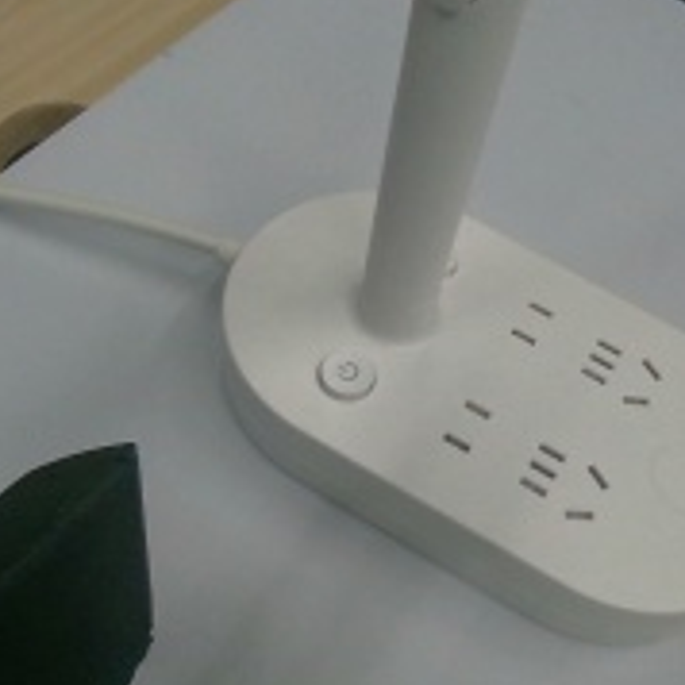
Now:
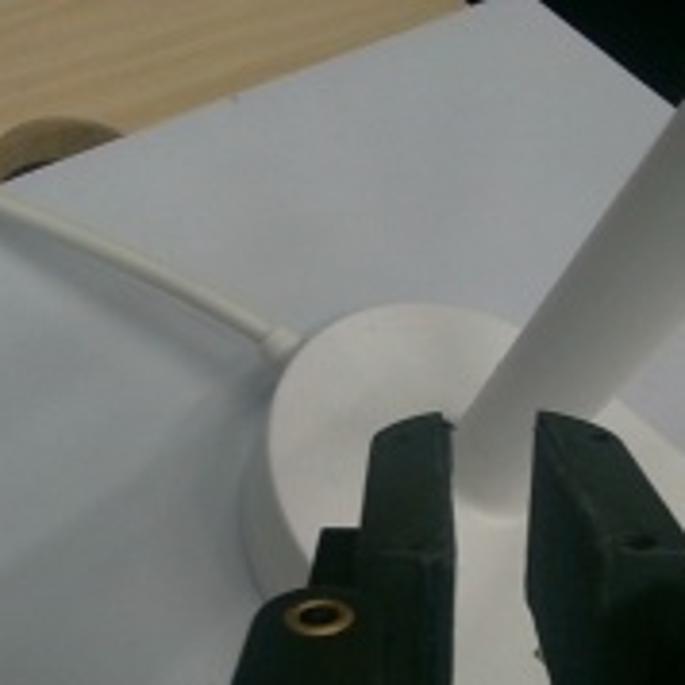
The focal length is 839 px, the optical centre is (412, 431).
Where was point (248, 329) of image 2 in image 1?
[202, 246]
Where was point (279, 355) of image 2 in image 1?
[228, 261]
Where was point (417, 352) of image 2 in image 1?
[333, 234]
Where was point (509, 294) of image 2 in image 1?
hidden
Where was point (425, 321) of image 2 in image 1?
[337, 208]
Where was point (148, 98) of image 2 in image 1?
[101, 68]
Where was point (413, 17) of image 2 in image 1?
out of view
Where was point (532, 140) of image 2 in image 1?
hidden
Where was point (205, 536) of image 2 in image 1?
[204, 407]
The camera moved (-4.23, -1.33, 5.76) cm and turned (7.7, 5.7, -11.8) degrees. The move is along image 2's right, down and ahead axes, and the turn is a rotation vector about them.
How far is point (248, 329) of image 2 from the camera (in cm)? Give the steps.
In image 1: (202, 246)
Lens distortion: small
Without the rotation = (202, 246) rotated by (-7.7, -5.7, 11.8) degrees = (149, 310)
Shift in x = 149 - 248 = -99 px
Pixels from centre = 149 - 412 = -263 px
Depth = (focal length × move right - pixels from centre × move ahead) / shift = (839 × (-4.23) - (-263) × 5.76) / (-99) = (-3548.97 - (-1514.88)) / (-99) = -2034.09 / (-99) = 20.5 cm
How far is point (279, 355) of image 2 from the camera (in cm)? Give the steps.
In image 1: (228, 261)
Lens distortion: small
Without the rotation = (228, 261) rotated by (-7.7, -5.7, 11.8) degrees = (171, 330)
Shift in x = 171 - 279 = -108 px
Pixels from centre = 171 - 412 = -241 px
Depth = (focal length × move right - pixels from centre × move ahead) / shift = (839 × (-4.23) - (-241) × 5.76) / (-108) = (-3548.97 - (-1388.16)) / (-108) = -2160.81 / (-108) = 20.0 cm
